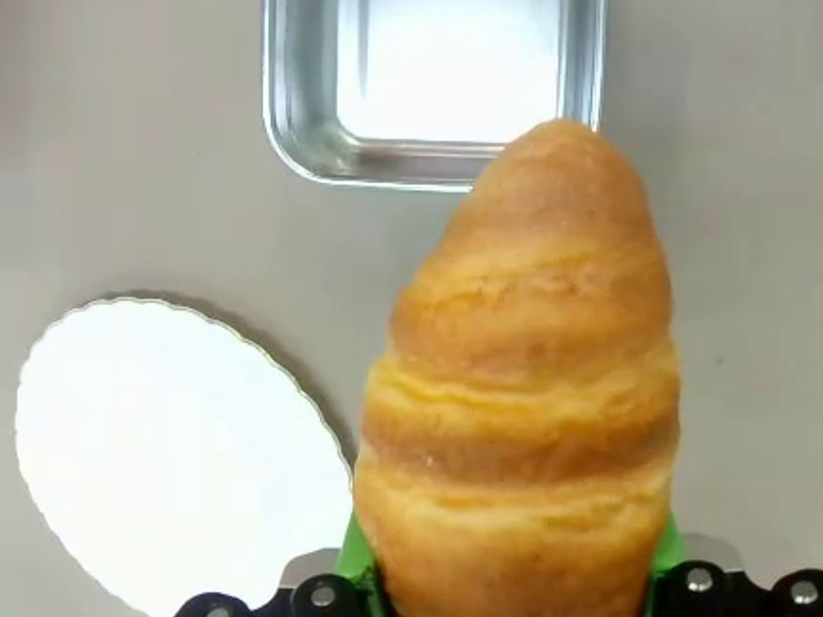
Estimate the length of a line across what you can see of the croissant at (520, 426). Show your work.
Real size: about 5.5 cm
Edges: (364, 401), (676, 451)
Size in the image = sqrt((676 - 364)^2 + (451 - 401)^2) = 316 px
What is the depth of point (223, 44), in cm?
29.4
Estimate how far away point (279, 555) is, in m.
0.367
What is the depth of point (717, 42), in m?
0.278
